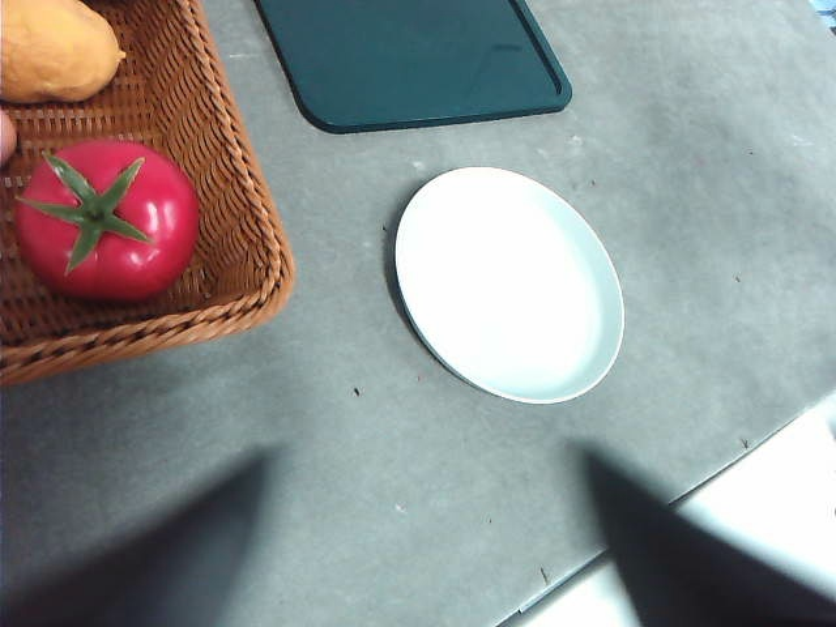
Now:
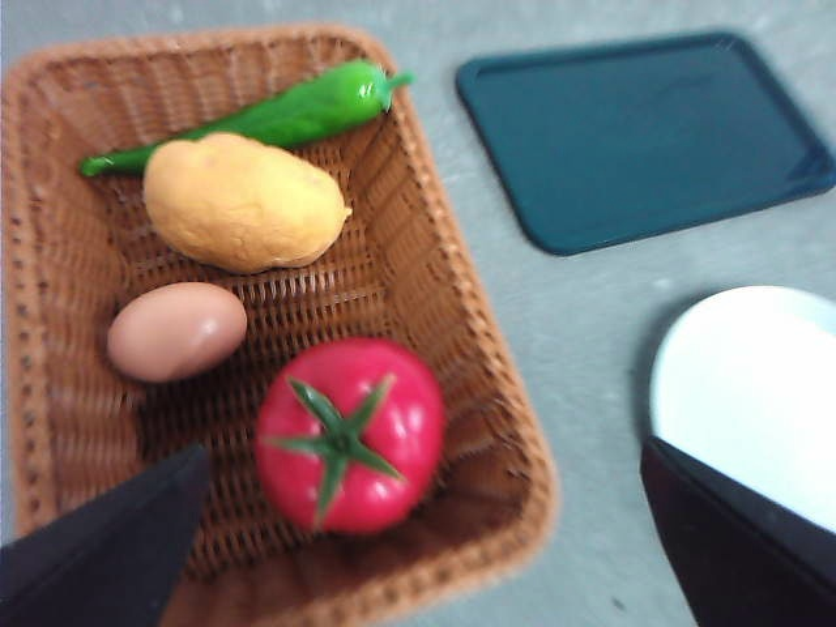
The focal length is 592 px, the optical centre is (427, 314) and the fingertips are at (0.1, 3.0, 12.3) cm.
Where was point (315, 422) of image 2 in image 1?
[71, 195]
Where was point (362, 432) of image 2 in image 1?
[115, 207]
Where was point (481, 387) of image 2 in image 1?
[239, 204]
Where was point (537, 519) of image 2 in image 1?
[274, 291]
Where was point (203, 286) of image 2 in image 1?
out of view
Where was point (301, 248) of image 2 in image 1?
[72, 76]
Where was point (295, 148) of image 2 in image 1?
out of view
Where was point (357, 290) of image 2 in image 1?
[133, 134]
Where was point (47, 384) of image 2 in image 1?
out of view
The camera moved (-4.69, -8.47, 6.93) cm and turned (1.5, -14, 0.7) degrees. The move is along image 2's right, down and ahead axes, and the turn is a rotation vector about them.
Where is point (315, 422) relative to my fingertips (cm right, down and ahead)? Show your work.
In image 1: (71, 195)
Lens distortion: small
Without the rotation = (71, 195) rotated by (-1.5, 14, -0.7) degrees = (246, 226)
Shift in y = 226 - 422 = -196 px
Pixels from centre = 226 - 314 = -88 px
Depth = (focal length * move down - pixels from centre * move ahead) / shift = (592 * (-8.47) - (-88) * 6.93) / (-196) = (-5014.24 - (-609.84)) / (-196) = -4404.4 / (-196) = 22.5 cm
Right of the camera = (x - centre x) * depth / focal length = (315 - 427) * 22.5 / 592 = -4.3 cm
Down from the camera = (y - centre y) * depth / focal length = (422 - 314) * 22.5 / 592 = 4.1 cm
Offset = (right, down, depth) - fingertips = (-4.3, 4.1, 22.5) - (0.1, 3.0, 12.3) = (-4.4, 1.1, 10.2) cm
If I closed now, would that point be between the fingertips? no
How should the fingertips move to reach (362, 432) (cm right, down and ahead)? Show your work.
In image 1: (115, 207)
Lens distortion: small
Without the rotation = (115, 207) rotated by (-1.5, 14, -0.7) degrees = (282, 234)
Shift in y = 234 - 432 = -198 px
Pixels from centre = 234 - 314 = -80 px
Depth = (focal length * move down - pixels from centre * move ahead) / shift = (592 * (-8.47) - (-80) * 6.93) / (-198) = (-5014.24 - (-554.4)) / (-198) = -4459.84 / (-198) = 22.5 cm
Right of the camera = (x - centre x) * depth / focal length = (362 - 427) * 22.5 / 592 = -2.5 cm
Down from the camera = (y - centre y) * depth / focal length = (432 - 314) * 22.5 / 592 = 4.5 cm
Offset = (right, down, depth) - fingertips = (-2.5, 4.5, 22.5) - (0.1, 3.0, 12.3) = (-2.6, 1.5, 10.2) cm
If I closed now, would that point be between the fingertips? no
